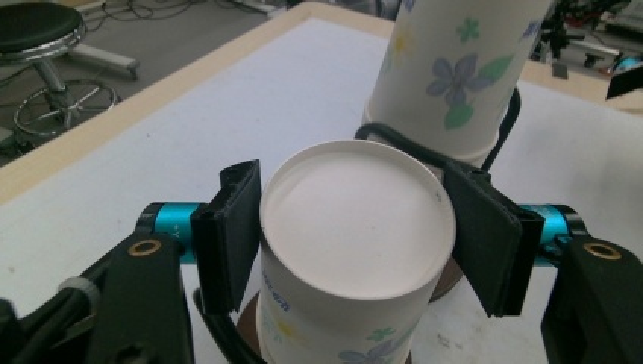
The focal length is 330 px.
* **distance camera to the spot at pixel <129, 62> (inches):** 58.9
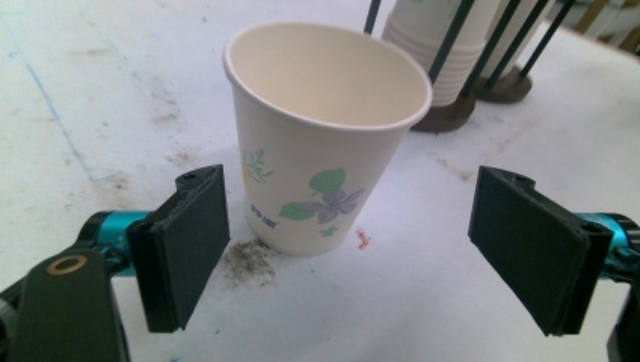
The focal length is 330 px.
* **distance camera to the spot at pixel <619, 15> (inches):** 86.0
